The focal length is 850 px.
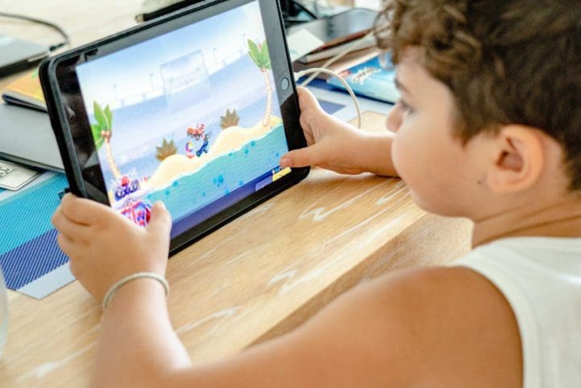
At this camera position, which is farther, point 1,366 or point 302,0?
point 302,0

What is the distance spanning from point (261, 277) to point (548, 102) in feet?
1.05

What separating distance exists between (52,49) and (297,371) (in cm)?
97

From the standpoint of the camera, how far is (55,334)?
0.75 metres

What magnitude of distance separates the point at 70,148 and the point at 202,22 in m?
0.20

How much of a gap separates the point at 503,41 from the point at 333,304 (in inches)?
9.5

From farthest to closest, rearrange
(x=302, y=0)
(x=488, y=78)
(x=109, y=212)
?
(x=302, y=0), (x=109, y=212), (x=488, y=78)

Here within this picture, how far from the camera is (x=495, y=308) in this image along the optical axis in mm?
651

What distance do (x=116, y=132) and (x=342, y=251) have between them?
250 millimetres

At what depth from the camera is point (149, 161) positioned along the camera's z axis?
2.69ft

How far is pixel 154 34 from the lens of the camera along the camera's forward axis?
0.81m

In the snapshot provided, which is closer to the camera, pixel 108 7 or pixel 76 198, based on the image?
pixel 76 198

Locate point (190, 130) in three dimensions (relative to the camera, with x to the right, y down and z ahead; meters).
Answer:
(-0.10, -0.06, 0.86)

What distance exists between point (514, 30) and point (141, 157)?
1.22 ft

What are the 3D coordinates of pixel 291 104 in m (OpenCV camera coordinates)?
(0.00, -0.10, 0.97)

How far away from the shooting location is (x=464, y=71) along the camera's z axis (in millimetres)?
665

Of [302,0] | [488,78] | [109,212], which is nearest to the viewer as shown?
[488,78]

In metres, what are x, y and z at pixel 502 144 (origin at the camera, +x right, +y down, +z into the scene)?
(0.17, -0.04, 0.68)

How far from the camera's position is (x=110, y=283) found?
749mm

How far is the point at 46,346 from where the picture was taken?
74cm

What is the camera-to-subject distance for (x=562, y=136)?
66 centimetres

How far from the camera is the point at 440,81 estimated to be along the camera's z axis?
2.27 ft

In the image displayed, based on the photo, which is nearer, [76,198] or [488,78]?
[488,78]
